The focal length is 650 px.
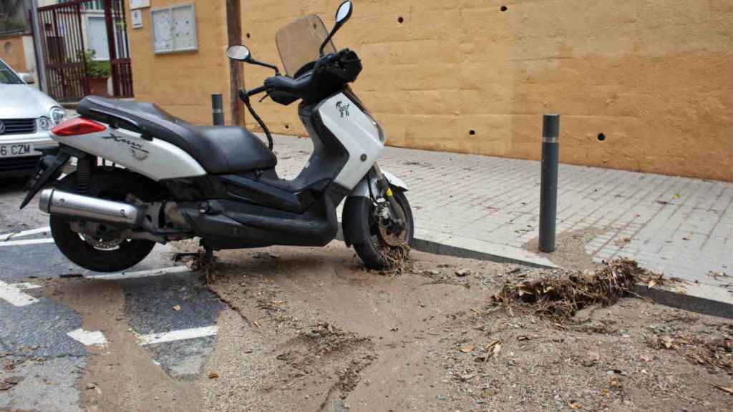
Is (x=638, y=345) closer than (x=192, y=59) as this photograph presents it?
Yes

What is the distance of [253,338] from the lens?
355 centimetres

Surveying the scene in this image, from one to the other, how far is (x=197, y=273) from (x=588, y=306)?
265 cm

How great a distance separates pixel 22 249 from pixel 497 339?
13.0 feet

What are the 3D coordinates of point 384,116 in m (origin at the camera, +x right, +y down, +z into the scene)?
(0.28, -1.40, 10.23)

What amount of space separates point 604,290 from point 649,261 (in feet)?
2.92

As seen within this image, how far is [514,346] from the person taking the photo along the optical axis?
11.1ft

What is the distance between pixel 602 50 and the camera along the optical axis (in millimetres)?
8188

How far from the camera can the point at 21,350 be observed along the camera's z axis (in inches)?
134

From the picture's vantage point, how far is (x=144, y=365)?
3.27m

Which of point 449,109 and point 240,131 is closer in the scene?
point 240,131

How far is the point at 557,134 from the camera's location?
15.9ft

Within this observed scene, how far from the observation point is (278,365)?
3.24 m

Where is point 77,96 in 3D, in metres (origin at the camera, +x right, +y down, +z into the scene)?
(-7.04, -2.66, 15.84)

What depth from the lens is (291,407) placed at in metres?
2.85

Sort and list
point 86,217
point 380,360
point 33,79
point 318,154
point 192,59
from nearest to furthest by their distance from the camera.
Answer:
point 380,360
point 86,217
point 318,154
point 33,79
point 192,59

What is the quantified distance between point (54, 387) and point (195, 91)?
10456mm

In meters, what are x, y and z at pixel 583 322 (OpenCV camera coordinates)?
(1.23, 0.66, 3.69)

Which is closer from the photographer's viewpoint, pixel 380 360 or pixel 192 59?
pixel 380 360

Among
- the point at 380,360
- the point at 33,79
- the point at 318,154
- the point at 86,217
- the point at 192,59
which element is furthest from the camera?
the point at 192,59

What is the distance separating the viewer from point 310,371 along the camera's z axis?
3.16m

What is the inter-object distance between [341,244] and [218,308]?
1.64m

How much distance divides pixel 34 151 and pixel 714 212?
7.14 m
